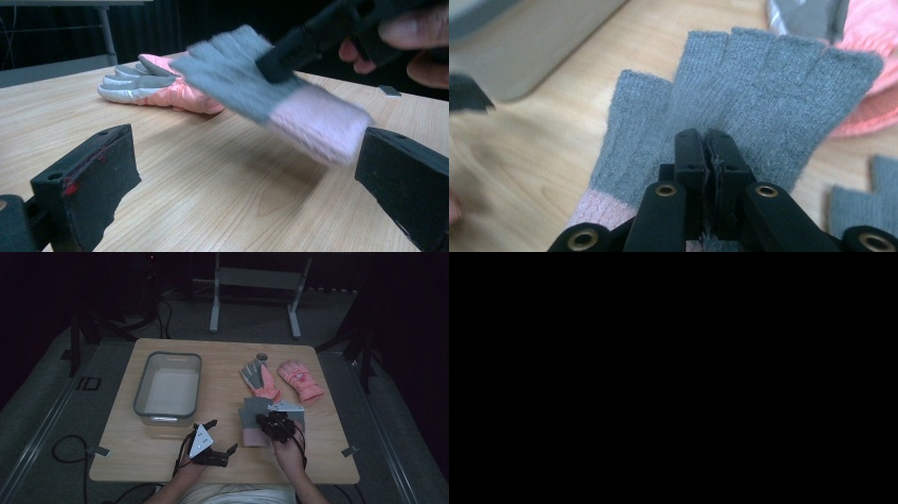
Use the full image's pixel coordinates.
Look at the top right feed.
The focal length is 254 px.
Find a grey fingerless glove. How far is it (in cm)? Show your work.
Location: (755, 99)
Opposite edges: (604, 140), (870, 84)
Span in pixels = sqrt((870 - 604)**2 + (140 - 84)**2) = 272 px
True span ~ 15.0 cm
Distance = focal length * true span / span in pixels = 254 * 15.0 / 272 = 14.0 cm
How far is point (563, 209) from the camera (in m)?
0.185
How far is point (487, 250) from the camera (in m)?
0.175
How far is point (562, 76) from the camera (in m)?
0.259
